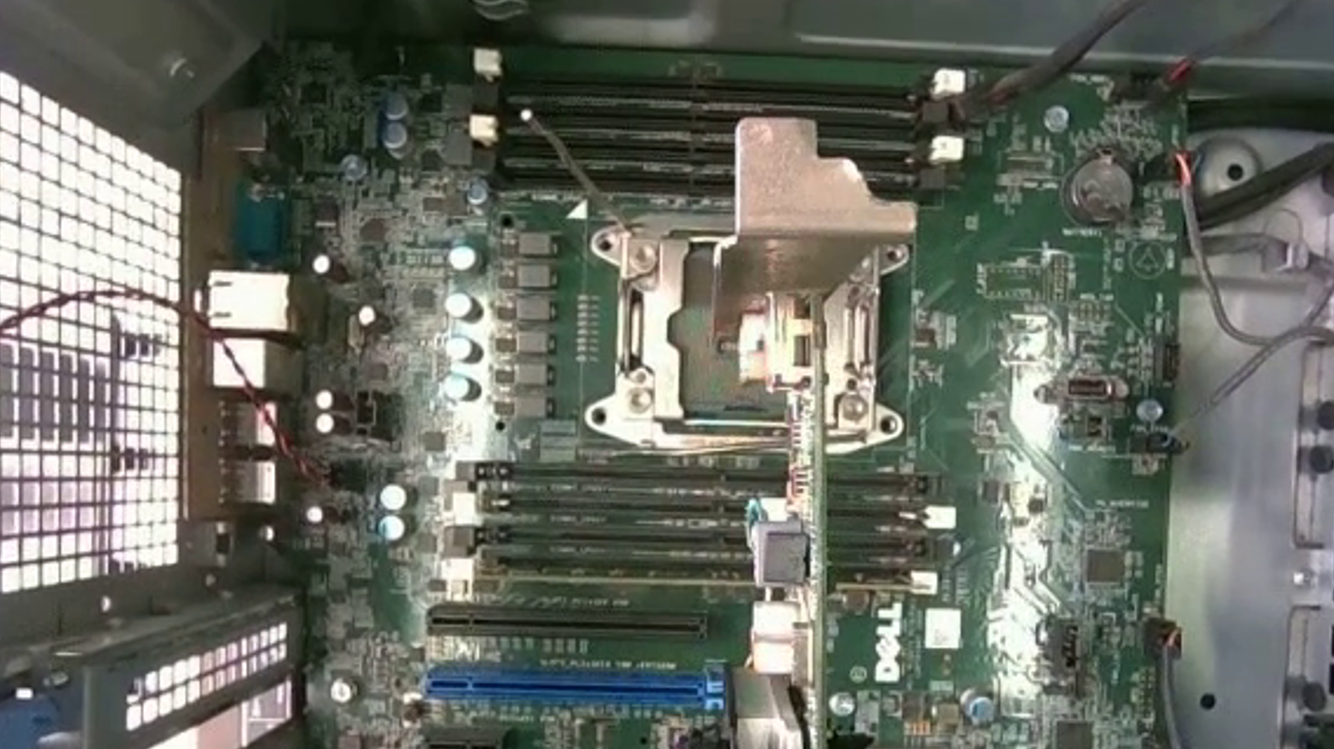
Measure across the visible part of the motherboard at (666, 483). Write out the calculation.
Actual span ≈ 27.3 cm
Edges: (315, 480), (1165, 489)
Span in the image = √((1165 - 315)² + (489 - 480)²) = 850 px
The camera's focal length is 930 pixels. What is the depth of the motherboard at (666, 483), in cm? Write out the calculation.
Depth = focal length · actual span / span in the image = 930 · 27.3 / 850 = 29.9 cm
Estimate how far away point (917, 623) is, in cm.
30.6
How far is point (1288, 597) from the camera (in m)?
0.32
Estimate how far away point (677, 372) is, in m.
0.30
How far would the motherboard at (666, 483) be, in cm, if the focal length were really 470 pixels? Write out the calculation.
Depth = focal length · actual span / span in the image = 470 · 27.3 / 850 = 15.1 cm
